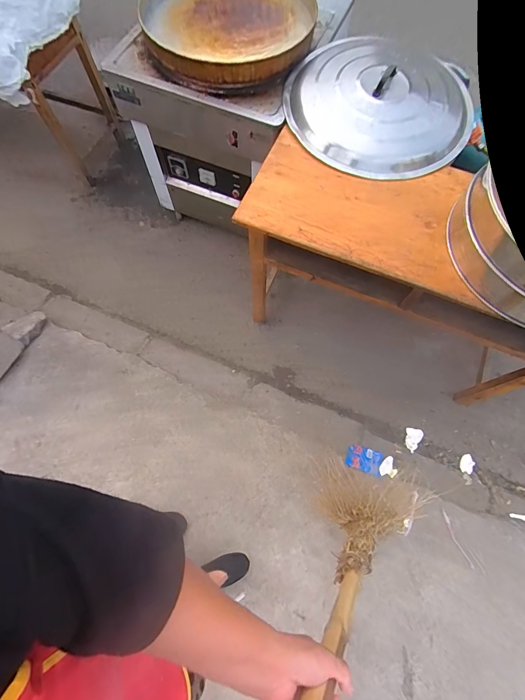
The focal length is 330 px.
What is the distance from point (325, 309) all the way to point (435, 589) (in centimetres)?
108.1

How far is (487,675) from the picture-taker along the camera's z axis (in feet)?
3.133

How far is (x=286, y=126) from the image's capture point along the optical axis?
0.994 meters

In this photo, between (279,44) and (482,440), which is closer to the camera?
(279,44)

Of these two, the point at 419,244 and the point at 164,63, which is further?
the point at 164,63

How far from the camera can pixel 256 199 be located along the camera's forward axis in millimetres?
907

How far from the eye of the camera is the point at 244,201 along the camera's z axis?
901mm

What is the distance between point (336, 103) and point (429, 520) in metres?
1.389

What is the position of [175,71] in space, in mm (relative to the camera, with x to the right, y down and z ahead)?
(-267, -853, 1023)

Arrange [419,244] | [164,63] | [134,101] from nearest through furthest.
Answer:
[419,244] → [164,63] → [134,101]

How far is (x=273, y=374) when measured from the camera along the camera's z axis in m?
1.429

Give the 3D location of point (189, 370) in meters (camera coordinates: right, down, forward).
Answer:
(-0.311, 0.088, 1.422)

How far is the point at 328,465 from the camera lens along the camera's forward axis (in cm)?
124.1

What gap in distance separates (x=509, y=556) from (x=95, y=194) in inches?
95.05

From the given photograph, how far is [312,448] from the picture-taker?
129.2 centimetres

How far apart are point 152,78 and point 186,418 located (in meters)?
1.144

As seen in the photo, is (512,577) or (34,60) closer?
(512,577)

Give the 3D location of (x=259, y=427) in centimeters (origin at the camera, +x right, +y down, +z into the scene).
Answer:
(-1.3, 30.3, 130.3)

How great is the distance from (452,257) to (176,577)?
89.2 centimetres

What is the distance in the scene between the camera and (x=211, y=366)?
143.7 centimetres

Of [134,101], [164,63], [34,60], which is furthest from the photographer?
[34,60]

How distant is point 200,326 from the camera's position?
1.538 m

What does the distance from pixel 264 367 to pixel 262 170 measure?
0.764 meters
